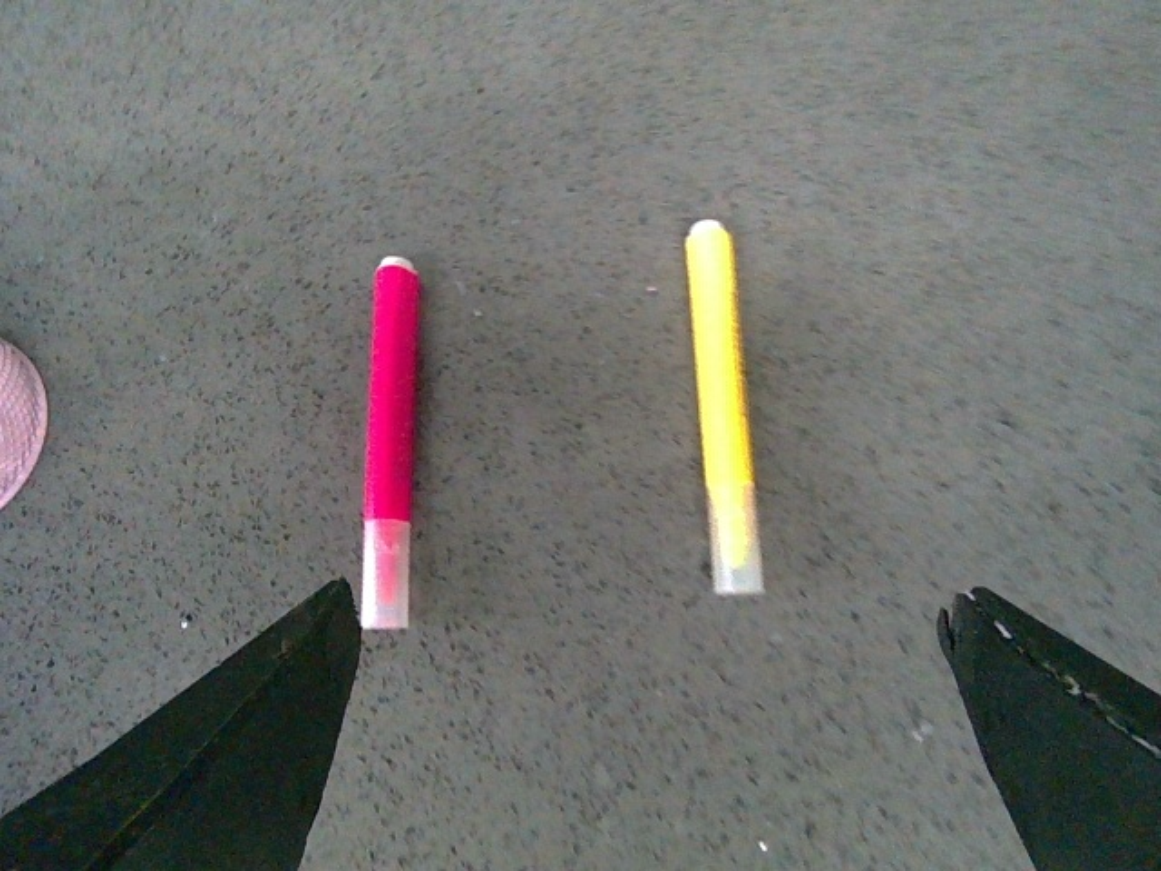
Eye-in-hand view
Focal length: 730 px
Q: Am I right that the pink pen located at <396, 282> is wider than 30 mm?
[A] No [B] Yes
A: [A]
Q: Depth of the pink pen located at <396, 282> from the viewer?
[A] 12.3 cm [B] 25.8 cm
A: [B]
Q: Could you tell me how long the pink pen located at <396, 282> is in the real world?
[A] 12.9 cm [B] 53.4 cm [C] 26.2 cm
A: [A]
